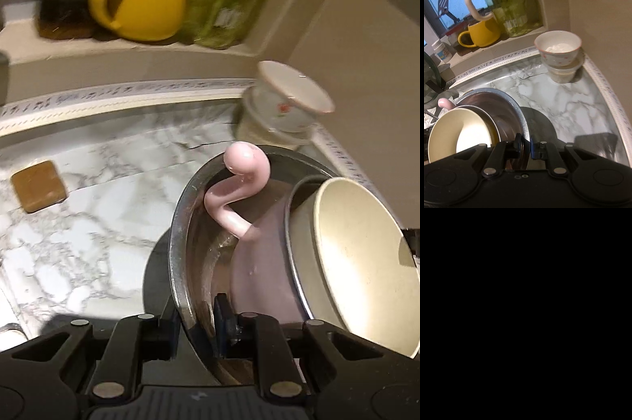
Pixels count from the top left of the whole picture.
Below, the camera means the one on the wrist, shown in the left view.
<question>whether the brown square seen at (39,185) is farther from the viewer than the cream bowl seen at (366,258)
Answer yes or no.</question>
<answer>Yes</answer>
<question>whether the spot at (54,133) is farther from the viewer than the spot at (4,347)
Answer yes or no.</question>
<answer>Yes</answer>
<question>whether the spot at (17,180) is farther from the viewer than the spot at (2,274)
Answer yes or no.</question>
<answer>Yes</answer>
<question>whether the spot at (380,91) is farther from the viewer than the spot at (90,211)
Answer yes or no.</question>
<answer>Yes</answer>
<question>From this vantage point, how far off is the spot at (163,130)? Reply in plain English.</question>
<answer>Seen from the camera, the spot at (163,130) lies at a depth of 39.5 centimeters.</answer>
<question>If you stretched a string from the cream bowl seen at (366,258) straight to the brown square seen at (39,185), how long would it be? Reply in plain English.</question>
<answer>The straight-line distance between the cream bowl seen at (366,258) and the brown square seen at (39,185) is 28.9 centimeters.</answer>
